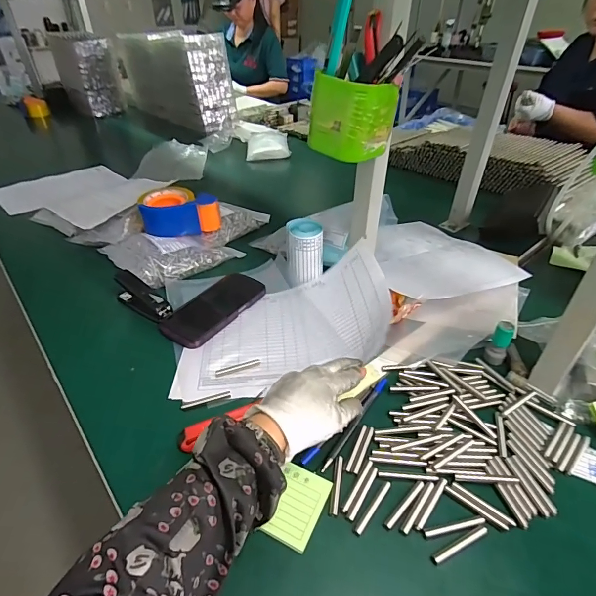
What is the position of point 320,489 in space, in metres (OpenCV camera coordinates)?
(0.022, 0.185, 0.376)

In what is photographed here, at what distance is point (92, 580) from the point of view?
0.241m

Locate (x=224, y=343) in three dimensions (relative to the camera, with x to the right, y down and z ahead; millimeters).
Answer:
(-104, 65, 549)

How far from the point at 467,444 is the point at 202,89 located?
1.485m

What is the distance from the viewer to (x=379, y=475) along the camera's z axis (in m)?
0.387

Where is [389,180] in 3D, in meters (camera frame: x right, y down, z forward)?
(0.276, -0.357, 1.171)

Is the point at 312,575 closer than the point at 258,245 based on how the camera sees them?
Yes

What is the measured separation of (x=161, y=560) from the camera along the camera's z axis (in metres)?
0.256

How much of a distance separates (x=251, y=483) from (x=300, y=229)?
401 millimetres

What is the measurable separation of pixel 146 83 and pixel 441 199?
141.7cm

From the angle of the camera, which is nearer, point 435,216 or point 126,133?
point 435,216

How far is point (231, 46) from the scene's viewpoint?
2.224m

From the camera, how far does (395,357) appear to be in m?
0.511

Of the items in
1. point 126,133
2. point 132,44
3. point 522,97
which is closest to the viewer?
point 522,97

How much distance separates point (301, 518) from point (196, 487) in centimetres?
11.9

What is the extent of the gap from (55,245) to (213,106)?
973 mm

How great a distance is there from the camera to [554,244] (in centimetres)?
76.6

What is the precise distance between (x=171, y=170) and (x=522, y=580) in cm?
118.4

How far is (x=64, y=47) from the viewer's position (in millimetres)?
1641

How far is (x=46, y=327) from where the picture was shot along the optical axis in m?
0.582

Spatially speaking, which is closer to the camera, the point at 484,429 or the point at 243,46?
the point at 484,429

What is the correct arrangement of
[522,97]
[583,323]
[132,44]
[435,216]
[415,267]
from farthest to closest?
[132,44]
[522,97]
[435,216]
[415,267]
[583,323]

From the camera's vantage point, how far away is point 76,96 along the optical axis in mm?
1873
